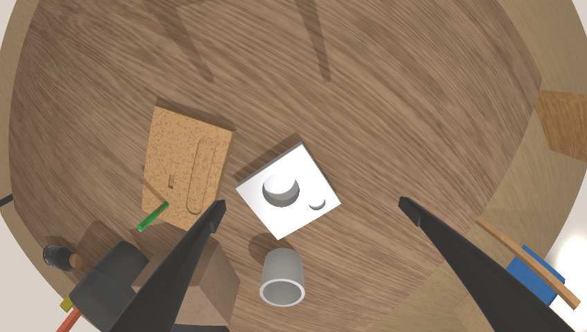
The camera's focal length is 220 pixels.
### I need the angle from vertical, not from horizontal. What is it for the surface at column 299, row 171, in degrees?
90 degrees

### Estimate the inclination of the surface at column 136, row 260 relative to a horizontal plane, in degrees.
90 degrees

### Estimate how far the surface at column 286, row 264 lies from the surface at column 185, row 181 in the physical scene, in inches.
5.7 inches

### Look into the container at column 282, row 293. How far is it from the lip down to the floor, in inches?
2.1 inches

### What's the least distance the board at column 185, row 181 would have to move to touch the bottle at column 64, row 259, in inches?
11.0 inches

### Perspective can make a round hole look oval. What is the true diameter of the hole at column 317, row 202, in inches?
0.7 inches

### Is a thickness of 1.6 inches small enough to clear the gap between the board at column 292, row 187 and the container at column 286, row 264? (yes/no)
no

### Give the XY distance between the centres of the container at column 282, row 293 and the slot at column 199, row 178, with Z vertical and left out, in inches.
5.9 inches

